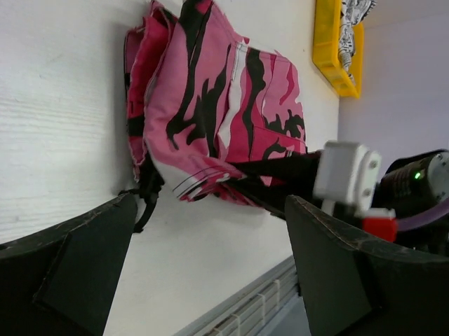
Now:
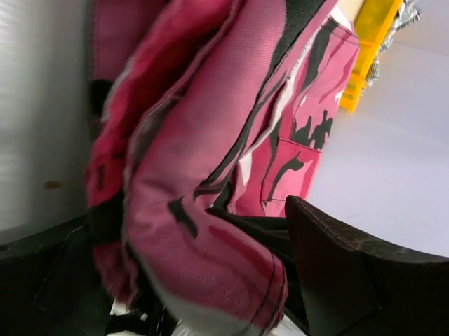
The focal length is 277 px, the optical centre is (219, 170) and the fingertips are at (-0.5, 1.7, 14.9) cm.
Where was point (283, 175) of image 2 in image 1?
[270, 155]
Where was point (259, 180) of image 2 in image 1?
[245, 153]
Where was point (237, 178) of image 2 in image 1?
[219, 144]
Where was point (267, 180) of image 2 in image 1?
[252, 154]
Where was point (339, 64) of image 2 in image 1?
[281, 75]
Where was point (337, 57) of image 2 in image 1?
[276, 71]
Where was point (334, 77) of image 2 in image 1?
[282, 85]
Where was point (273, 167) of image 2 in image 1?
[256, 145]
